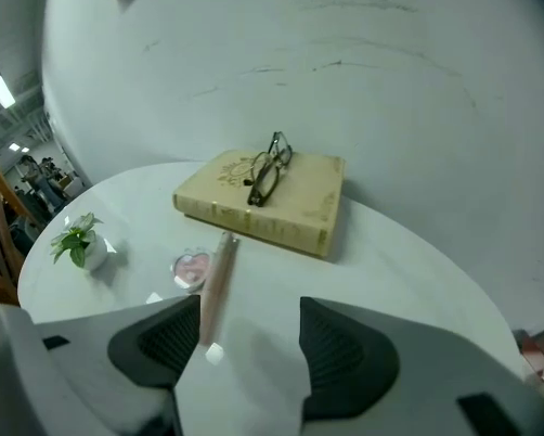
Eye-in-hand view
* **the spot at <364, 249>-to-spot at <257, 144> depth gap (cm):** 12.1
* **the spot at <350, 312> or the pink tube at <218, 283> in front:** spot at <350, 312>
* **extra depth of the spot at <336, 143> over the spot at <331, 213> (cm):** 8.3
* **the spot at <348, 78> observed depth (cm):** 17.6
